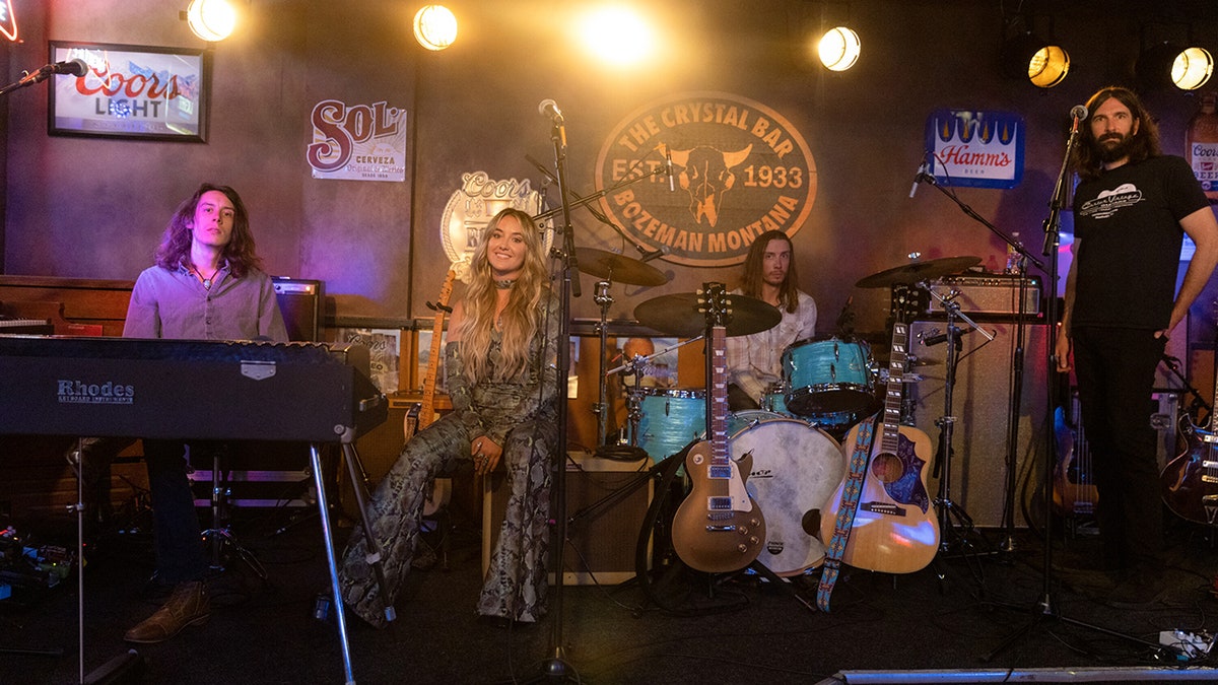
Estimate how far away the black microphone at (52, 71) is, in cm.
291.6
